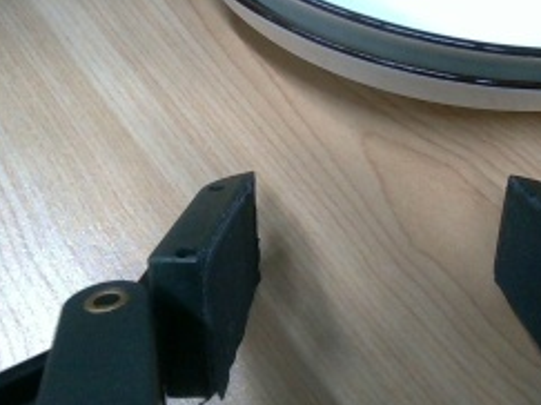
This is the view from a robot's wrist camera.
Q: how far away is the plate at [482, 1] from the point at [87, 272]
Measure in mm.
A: about 125 mm
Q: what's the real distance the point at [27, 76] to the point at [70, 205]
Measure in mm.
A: about 48 mm
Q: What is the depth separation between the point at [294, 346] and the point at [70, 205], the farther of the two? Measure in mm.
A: about 23 mm
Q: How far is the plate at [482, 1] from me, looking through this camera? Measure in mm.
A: about 130 mm
